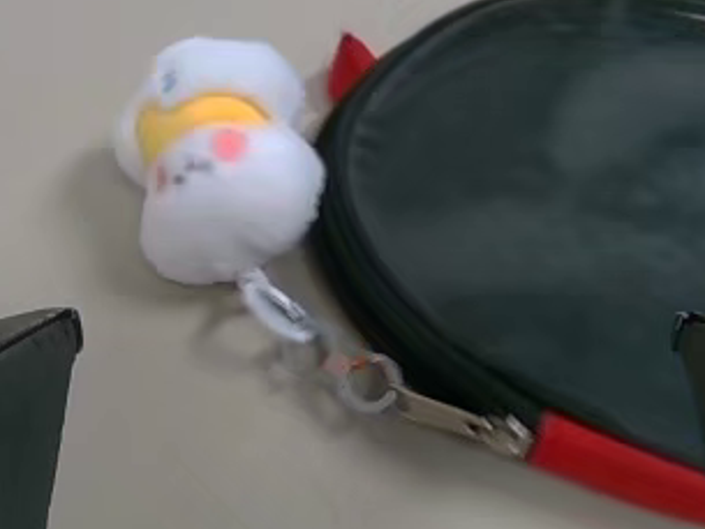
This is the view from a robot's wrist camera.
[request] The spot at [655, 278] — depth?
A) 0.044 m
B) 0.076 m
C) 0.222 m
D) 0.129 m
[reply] C) 0.222 m
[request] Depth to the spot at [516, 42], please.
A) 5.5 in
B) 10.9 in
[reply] B) 10.9 in
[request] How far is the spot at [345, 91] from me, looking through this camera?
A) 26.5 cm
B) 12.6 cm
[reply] A) 26.5 cm
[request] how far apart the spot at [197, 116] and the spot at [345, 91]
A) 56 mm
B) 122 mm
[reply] A) 56 mm
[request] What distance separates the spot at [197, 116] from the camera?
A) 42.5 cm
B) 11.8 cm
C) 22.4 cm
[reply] C) 22.4 cm
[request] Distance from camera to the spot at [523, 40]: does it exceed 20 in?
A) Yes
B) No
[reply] B) No
